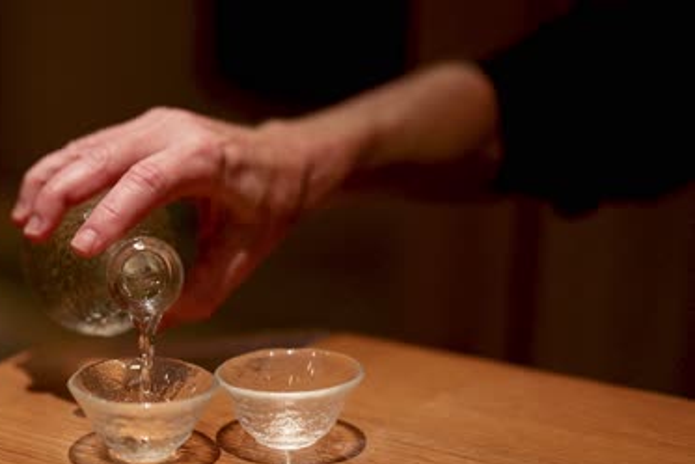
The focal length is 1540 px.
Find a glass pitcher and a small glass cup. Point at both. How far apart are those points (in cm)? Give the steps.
Glass pitcher: pixel (112, 271), depth ~ 70.0 cm
Small glass cup: pixel (142, 409), depth ~ 65.0 cm
Difference in the image plane ~ 6.0 cm
Depth difference = 70.0 - 65.0 = 5.0 cm
Straight-line distance = sqrt(difference in the image plane**2 + depth difference**2) = sqrt(6.0**2 + 5.0**2) = 7.8 cm
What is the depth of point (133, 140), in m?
0.744
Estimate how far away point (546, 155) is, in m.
0.967
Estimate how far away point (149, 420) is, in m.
0.653
